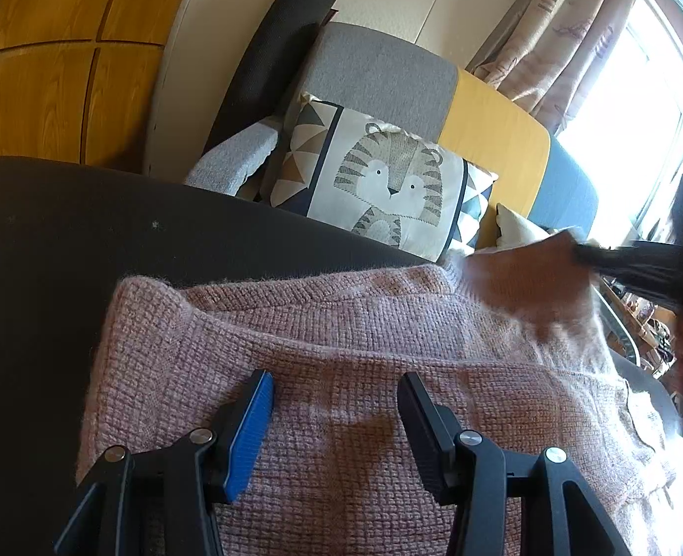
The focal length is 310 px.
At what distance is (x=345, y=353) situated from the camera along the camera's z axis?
0.423ft

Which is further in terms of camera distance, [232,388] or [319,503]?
[232,388]

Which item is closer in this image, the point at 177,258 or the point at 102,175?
the point at 177,258

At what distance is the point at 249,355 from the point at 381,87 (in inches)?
29.25

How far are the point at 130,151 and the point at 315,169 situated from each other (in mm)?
727

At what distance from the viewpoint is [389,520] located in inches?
3.23

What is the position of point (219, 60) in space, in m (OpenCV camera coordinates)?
(-0.382, -0.713, 0.748)

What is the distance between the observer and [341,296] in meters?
0.15

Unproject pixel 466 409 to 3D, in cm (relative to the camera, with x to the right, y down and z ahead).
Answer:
(5.8, 5.9, 12.2)

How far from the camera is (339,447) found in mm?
102

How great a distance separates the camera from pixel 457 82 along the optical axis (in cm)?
65.8

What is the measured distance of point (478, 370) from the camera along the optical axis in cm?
13.7

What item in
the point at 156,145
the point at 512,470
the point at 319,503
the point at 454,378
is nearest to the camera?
the point at 512,470

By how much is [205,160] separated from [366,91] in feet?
1.60

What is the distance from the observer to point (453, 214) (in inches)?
25.76

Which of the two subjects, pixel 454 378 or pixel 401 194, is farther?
pixel 401 194

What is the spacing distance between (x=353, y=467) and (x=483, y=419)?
2.61 inches

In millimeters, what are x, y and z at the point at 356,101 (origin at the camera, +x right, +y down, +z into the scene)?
(38, -428, 654)

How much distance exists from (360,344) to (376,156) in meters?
0.55

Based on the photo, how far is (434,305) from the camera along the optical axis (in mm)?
169

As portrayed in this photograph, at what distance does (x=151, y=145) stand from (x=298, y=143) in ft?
2.26

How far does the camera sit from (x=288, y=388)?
11.5 centimetres

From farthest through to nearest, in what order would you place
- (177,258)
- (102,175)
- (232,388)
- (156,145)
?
(156,145), (102,175), (177,258), (232,388)
